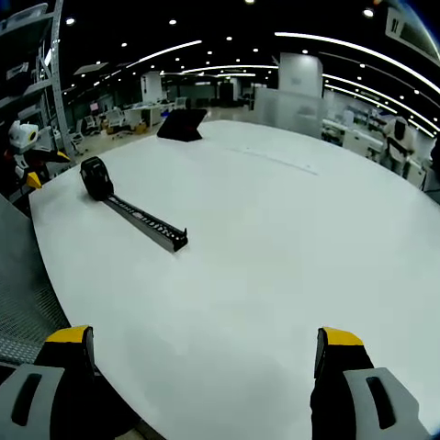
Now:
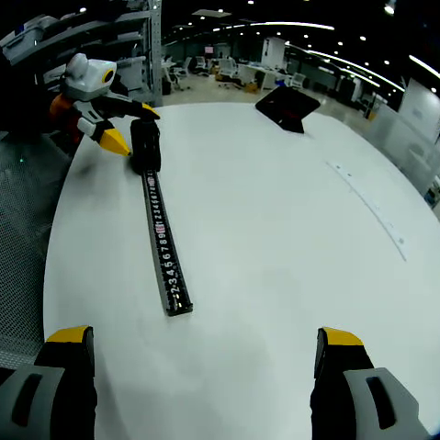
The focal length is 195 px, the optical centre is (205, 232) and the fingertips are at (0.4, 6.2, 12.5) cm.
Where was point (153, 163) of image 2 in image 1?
[108, 189]
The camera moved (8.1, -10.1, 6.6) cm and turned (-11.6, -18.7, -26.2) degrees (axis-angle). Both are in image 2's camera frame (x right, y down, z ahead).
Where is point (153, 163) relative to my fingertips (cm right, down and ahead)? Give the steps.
Match in image 1: (108, 189)
Lens distortion: too large to triangulate
Depth by eye ≈ 30.2 cm
Right of the camera ≈ -8.5 cm
Down from the camera ≈ -11.5 cm
Offset = (right, down, depth) - fingertips = (-8.5, -11.5, 30.2) - (0.4, 6.2, 12.5) = (-8.9, -17.7, 17.7) cm
Between the fingers? no
